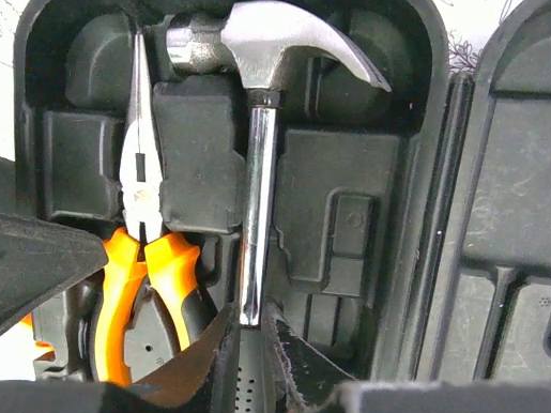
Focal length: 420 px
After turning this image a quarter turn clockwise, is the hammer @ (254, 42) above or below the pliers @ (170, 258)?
below
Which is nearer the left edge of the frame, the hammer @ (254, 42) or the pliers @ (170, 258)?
the pliers
